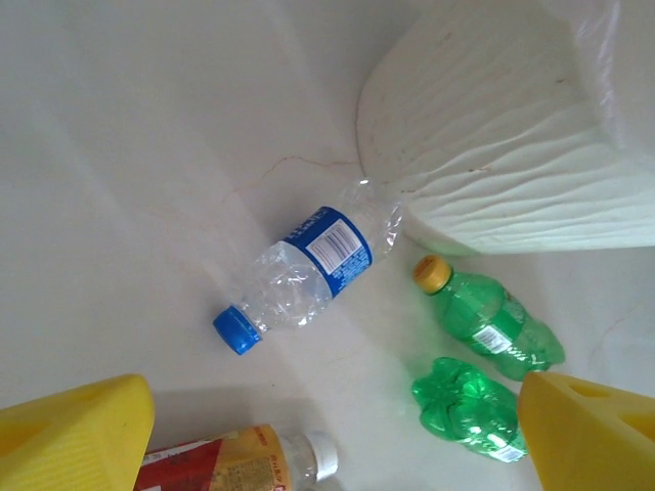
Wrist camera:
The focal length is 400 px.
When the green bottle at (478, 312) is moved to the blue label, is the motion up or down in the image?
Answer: up
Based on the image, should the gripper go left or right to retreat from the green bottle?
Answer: left
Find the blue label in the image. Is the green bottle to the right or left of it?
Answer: right
